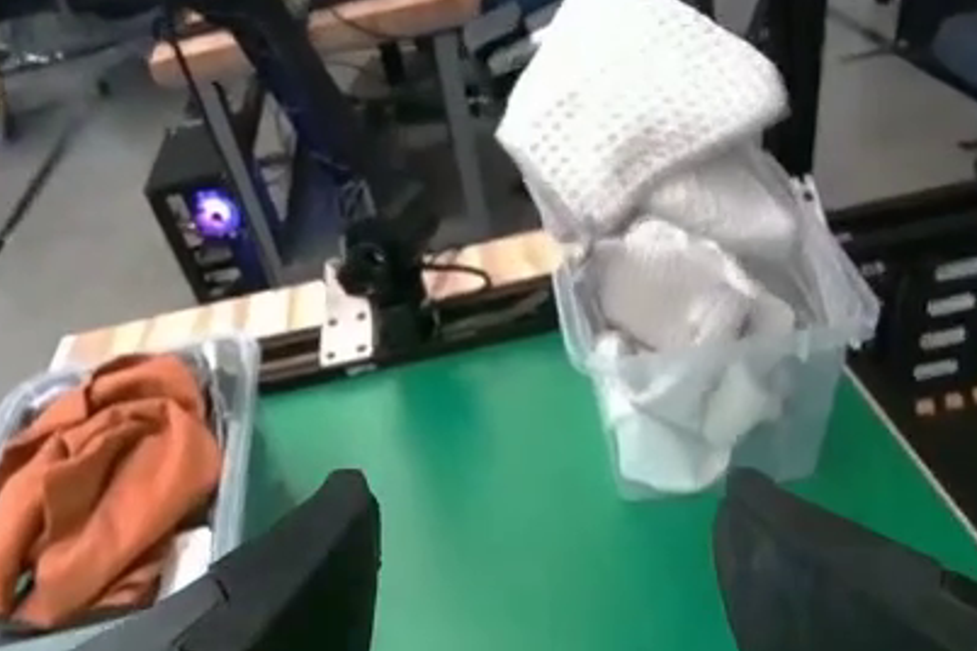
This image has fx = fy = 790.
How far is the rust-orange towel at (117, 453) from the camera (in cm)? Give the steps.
Physical size ≈ 18.4 cm
Edges: (26, 620), (171, 355)
Apparent size = √((171 - 26)² + (620 - 355)²) = 302 px
Distance = focal length · physical size / apparent size = 790 · 18.4 / 302 = 48.1 cm
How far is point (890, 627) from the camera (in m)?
0.067
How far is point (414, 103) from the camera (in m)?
3.271
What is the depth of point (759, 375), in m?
0.488
